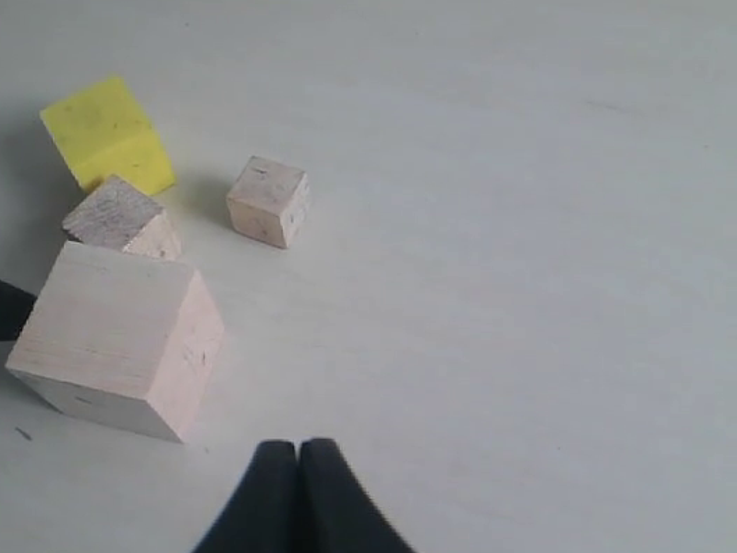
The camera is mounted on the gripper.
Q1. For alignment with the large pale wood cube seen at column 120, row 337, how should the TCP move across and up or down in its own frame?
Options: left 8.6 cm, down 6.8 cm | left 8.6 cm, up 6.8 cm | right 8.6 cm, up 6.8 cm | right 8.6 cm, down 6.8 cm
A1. left 8.6 cm, down 6.8 cm

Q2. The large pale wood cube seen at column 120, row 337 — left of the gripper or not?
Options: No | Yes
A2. Yes

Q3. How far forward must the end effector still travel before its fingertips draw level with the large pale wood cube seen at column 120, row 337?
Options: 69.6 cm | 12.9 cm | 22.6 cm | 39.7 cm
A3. 22.6 cm

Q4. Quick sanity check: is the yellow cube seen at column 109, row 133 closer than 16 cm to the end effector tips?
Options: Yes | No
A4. No

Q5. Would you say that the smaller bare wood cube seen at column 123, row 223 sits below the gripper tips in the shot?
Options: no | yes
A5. no

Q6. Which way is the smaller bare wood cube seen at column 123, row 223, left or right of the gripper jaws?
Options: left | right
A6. left

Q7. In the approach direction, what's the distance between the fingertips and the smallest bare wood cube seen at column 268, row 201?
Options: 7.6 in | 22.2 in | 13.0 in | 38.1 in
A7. 13.0 in

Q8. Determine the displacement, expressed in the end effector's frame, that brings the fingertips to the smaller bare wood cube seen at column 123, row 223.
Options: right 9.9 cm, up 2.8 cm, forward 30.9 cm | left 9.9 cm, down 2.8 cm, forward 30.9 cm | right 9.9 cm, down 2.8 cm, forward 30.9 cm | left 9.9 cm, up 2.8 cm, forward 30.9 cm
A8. left 9.9 cm, down 2.8 cm, forward 30.9 cm

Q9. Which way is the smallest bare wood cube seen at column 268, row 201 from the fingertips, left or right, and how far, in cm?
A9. Left 1.1 cm

